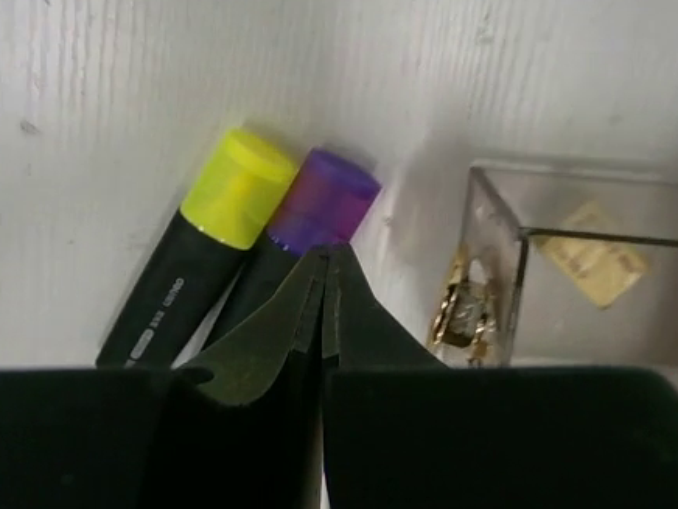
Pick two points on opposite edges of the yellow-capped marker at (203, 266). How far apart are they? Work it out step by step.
True size ≈ 2.7 cm
Edge pixels: (160, 239), (229, 282)
Size in pixels = √((229 - 160)² + (282 - 239)²) = 81 px
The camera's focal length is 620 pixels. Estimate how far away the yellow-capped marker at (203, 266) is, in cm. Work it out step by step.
Distance from the camera = focal length · true size / size in pixels = 620 · 2.7 / 81 = 20.7 cm
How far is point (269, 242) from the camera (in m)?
0.20
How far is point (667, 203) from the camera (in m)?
0.21
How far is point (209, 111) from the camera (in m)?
0.20
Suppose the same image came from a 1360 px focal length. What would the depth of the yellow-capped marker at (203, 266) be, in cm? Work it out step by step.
Distance from the camera = focal length · true size / size in pixels = 1360 · 2.7 / 81 = 45.3 cm
